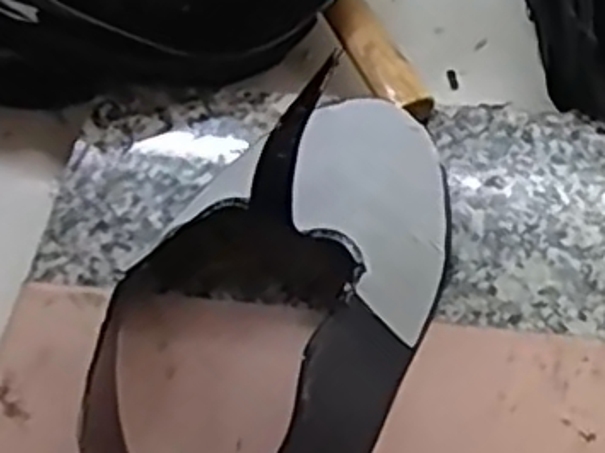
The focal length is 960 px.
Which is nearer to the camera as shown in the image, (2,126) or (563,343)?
(563,343)

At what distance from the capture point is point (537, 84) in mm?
547

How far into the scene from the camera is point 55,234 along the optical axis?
52.1 centimetres

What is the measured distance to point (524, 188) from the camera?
0.489 metres

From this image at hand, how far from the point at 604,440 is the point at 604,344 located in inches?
1.80

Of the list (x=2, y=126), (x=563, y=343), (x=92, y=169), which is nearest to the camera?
(x=563, y=343)

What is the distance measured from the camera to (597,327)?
0.447m

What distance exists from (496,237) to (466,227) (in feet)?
0.054

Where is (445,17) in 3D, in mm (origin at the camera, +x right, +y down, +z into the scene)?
(89, -129, 582)

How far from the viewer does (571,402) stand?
16.95 inches

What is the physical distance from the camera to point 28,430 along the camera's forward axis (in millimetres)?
473

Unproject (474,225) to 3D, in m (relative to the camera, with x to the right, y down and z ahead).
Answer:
(0.088, 0.000, 0.482)

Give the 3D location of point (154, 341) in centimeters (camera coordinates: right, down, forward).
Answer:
(-6.7, 5.4, 48.0)

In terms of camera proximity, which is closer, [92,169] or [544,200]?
[544,200]

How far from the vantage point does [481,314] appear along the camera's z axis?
461 mm

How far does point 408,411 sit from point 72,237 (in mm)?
197

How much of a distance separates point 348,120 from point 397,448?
0.543 ft

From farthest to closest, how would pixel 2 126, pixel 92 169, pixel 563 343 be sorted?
1. pixel 2 126
2. pixel 92 169
3. pixel 563 343

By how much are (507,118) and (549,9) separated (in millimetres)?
65

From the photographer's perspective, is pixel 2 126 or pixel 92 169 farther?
pixel 2 126

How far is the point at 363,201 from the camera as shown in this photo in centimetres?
46.1

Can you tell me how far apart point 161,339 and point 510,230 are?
17.7 centimetres

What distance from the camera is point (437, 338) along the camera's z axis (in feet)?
1.497
